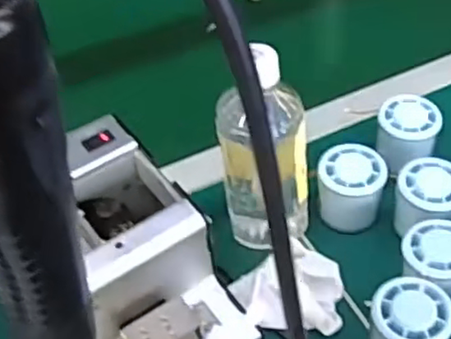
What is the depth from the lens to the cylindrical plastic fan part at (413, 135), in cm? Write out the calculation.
Edges: (395, 96), (395, 177)
Actual span parallel to the image plane ≈ 7.6 cm
Apparent span = 177 − 96 = 81 px
Focal length ≈ 640 px
Distance = focal length × actual span / apparent span = 640 × 7.6 / 81 = 60.0 cm
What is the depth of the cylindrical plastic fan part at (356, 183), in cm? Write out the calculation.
Edges: (352, 143), (352, 234)
Actual span parallel to the image plane ≈ 8.1 cm
Apparent span = 234 − 143 = 91 px
Distance = focal length × actual span / apparent span = 640 × 8.1 / 91 = 57.0 cm
